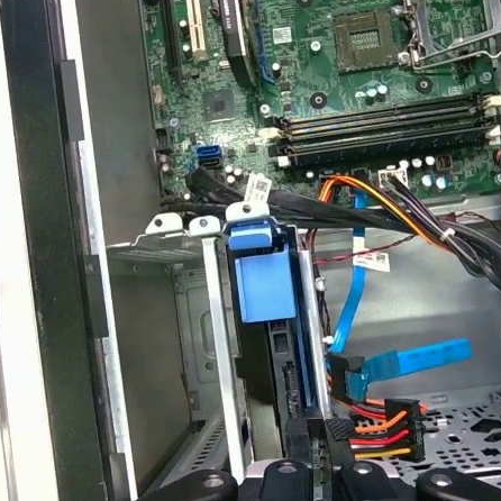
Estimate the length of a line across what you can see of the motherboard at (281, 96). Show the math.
Physical size ≈ 24.1 cm
Edge pixels: (151, 97), (499, 95)
Size in pixels = √((499 - 151)² + (97 - 95)²) = 348 px
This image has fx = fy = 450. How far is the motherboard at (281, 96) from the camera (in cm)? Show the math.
Distance = focal length × physical size / size in pixels = 450 × 24.1 / 348 = 31.2 cm
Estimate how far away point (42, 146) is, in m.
0.165
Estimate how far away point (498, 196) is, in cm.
31.4
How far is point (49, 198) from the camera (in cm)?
16.4
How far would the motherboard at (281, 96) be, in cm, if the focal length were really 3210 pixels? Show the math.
Distance = focal length × physical size / size in pixels = 3210 × 24.1 / 348 = 222.3 cm
